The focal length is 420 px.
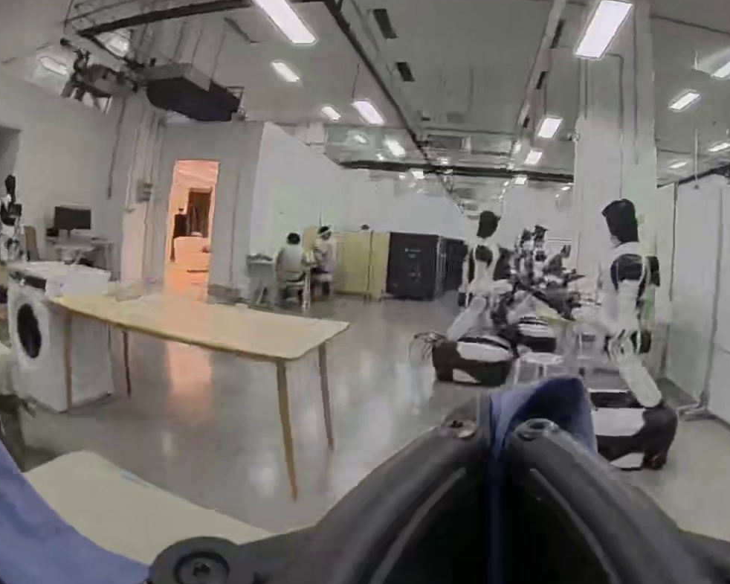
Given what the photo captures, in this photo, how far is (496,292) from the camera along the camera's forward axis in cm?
354.5

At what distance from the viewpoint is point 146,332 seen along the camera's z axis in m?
1.972

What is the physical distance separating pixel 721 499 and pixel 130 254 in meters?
8.670

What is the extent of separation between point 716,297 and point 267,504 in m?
3.169

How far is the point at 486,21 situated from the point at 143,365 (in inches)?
268.14

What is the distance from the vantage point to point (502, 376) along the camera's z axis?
3570 millimetres

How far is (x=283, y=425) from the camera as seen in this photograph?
1898 millimetres

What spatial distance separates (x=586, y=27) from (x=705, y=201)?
202.6cm

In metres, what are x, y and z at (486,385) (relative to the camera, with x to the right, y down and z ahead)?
(1.032, 0.849, 3.589)

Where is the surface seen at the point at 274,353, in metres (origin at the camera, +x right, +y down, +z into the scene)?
(-0.392, 0.261, 1.808)

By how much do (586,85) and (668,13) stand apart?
6.401 feet

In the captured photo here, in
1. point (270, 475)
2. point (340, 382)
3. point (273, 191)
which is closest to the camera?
point (270, 475)

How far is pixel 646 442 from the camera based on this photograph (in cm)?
184.9

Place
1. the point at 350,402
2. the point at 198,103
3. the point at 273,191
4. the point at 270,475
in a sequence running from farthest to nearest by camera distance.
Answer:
the point at 273,191 → the point at 198,103 → the point at 350,402 → the point at 270,475

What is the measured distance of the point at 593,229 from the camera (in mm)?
4985

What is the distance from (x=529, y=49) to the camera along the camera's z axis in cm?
615.8

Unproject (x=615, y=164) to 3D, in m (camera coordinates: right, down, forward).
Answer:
(3.330, -1.695, 4.778)

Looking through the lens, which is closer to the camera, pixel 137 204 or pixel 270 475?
pixel 270 475

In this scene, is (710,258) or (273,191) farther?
(273,191)

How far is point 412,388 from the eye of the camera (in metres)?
3.661

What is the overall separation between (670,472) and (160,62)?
8.882 meters

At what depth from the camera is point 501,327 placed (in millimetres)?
4331
